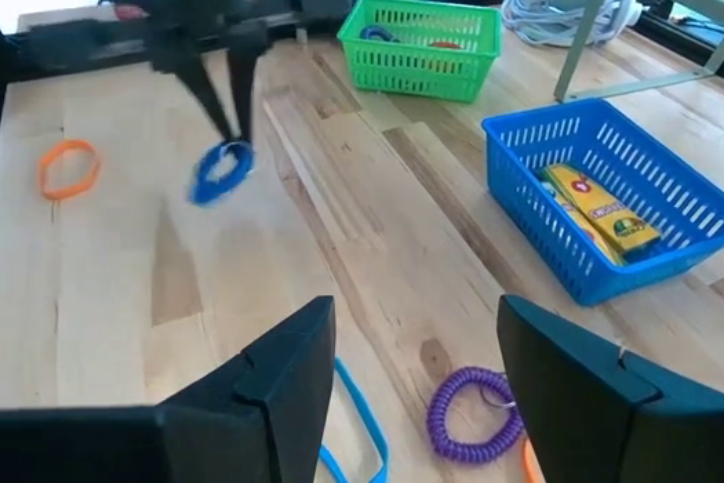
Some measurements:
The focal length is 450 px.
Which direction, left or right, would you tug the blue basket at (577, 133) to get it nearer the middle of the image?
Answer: Left.
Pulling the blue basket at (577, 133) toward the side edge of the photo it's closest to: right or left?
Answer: Right.
